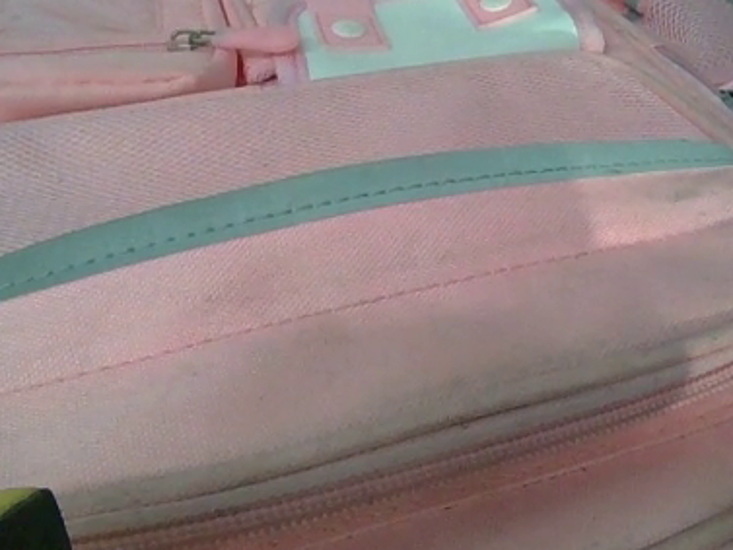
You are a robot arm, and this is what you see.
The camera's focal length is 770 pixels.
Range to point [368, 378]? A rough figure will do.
13 cm

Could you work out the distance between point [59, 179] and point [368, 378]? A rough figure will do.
11 cm

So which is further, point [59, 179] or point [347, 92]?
Point [347, 92]

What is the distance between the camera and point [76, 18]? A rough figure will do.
30 cm

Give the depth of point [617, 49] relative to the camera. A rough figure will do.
26 cm

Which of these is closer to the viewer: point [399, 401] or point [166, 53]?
Point [399, 401]

